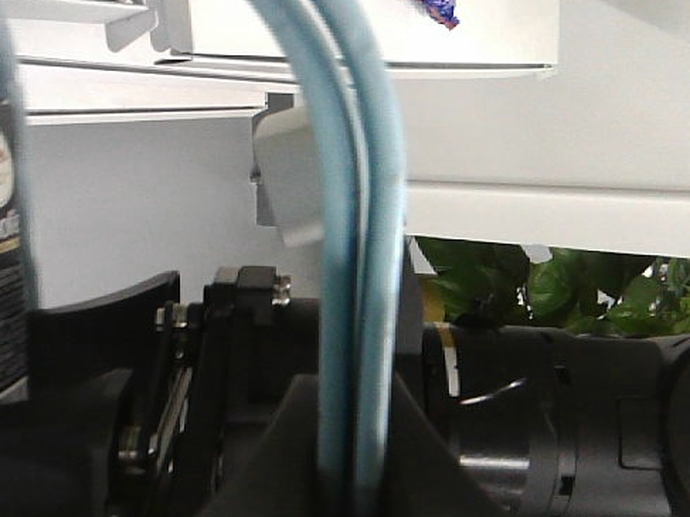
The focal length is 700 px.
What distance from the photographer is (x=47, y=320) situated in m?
0.21

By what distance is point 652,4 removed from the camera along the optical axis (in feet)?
3.63

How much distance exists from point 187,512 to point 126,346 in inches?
2.87

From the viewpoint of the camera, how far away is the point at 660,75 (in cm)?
112.7

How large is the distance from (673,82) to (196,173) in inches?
35.34

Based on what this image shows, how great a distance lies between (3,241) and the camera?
187 mm

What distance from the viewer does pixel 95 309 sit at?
212 millimetres

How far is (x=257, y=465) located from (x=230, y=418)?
8.5 cm

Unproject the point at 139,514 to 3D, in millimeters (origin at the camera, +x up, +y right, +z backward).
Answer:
(-59, -47, -161)

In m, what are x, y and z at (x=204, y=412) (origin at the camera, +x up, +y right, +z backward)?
(-0.037, -0.034, -0.170)

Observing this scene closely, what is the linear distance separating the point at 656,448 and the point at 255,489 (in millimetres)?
147

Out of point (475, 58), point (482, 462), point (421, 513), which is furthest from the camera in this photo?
point (475, 58)

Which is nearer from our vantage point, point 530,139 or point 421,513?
point 421,513

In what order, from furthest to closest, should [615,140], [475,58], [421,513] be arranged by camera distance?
1. [615,140]
2. [475,58]
3. [421,513]

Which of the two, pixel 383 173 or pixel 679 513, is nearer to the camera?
pixel 383 173

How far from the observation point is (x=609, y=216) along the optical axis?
47.48 inches

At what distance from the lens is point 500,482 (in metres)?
0.18

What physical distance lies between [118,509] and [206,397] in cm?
3.1

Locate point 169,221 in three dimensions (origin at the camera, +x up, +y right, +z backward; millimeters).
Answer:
(72, -348, -1381)

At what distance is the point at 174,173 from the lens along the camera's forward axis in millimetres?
1384

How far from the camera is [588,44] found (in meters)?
1.16

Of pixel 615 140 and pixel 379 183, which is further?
pixel 615 140

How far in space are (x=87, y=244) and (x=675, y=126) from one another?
996 millimetres
